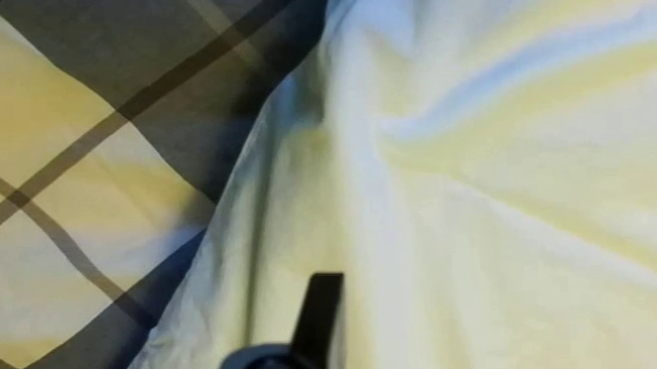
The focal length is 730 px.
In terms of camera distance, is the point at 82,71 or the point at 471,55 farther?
the point at 82,71

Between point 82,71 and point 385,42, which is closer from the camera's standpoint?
point 385,42

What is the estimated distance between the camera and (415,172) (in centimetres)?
32.9

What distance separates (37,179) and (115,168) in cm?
4.2

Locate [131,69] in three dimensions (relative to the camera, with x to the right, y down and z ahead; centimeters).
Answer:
(-10.0, -5.9, 39.2)

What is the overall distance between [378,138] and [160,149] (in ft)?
0.46

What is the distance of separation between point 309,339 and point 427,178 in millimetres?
211

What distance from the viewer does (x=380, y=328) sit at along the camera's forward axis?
1.113 feet

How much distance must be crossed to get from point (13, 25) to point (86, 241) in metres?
0.12

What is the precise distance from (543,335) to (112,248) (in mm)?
244

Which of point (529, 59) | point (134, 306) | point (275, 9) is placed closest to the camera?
point (529, 59)

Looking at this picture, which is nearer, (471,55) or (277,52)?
(471,55)

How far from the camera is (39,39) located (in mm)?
386

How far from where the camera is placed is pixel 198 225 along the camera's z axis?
42.3 cm

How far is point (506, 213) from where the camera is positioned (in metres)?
0.34

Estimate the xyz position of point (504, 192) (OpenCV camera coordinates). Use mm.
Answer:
(84, 4, 340)

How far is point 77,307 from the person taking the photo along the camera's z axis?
0.44 m

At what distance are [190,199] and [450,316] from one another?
0.16 meters

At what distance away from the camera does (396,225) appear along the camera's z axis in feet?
1.09

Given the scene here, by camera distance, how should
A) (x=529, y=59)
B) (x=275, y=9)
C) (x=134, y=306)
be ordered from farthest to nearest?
(x=134, y=306)
(x=275, y=9)
(x=529, y=59)

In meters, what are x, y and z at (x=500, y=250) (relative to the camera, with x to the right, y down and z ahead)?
(0.083, 0.032, 0.345)

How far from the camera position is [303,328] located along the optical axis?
0.429ft

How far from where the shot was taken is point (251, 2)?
38.0 cm
